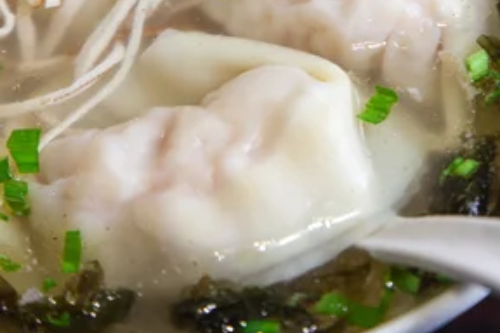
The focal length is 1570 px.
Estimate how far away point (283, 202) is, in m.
0.324
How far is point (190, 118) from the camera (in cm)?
33.7
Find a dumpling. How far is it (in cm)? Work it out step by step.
Location: (217, 167)
Edges: (33, 198), (412, 156)
Size in pixels = √((412 - 33)² + (198 - 156)²) = 381 px
Actual size ≈ 8.0 cm
Depth = focal length × actual size / size in pixels = 1570 × 8.0 / 381 = 33.0 cm
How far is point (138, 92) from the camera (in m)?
0.361
